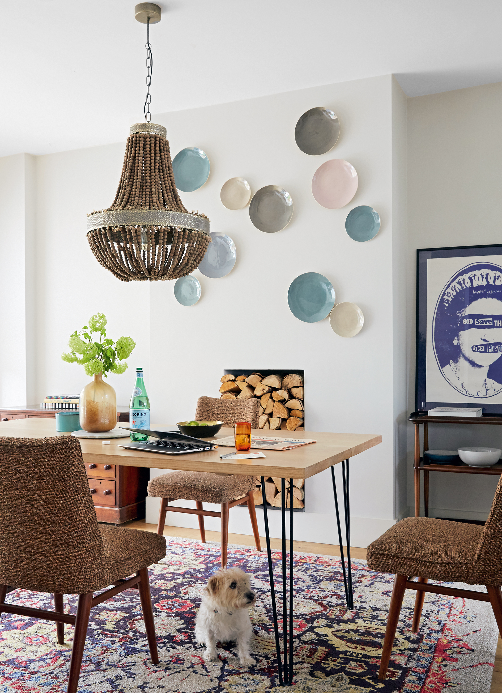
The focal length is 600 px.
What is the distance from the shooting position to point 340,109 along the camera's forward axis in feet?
11.5

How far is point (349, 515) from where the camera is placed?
2922 millimetres

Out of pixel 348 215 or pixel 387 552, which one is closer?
pixel 387 552

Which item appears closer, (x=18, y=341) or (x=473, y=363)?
(x=473, y=363)

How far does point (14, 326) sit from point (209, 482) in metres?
2.66

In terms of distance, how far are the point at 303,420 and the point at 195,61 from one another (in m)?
2.10

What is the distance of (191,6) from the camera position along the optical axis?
2.70 metres

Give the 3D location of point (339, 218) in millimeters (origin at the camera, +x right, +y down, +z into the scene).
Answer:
(515, -747, 3504)

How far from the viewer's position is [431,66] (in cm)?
333

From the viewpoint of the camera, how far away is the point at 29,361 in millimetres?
4789

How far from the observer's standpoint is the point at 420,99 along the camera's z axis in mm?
3775

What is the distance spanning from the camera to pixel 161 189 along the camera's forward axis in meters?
2.23

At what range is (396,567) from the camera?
1.83m

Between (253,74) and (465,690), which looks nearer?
(465,690)

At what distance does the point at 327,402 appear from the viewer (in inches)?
139

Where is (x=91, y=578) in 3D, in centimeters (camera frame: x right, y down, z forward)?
(-44, 64, 167)

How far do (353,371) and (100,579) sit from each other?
6.92ft

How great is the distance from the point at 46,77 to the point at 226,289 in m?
1.59

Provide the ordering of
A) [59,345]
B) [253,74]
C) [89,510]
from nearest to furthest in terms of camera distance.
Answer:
[89,510] < [253,74] < [59,345]

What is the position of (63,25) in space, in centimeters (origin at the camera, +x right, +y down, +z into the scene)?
(-89, -152, 286)

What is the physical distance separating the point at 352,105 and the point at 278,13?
85cm

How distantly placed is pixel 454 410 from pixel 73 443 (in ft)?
7.78

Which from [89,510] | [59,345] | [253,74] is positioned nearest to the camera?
[89,510]
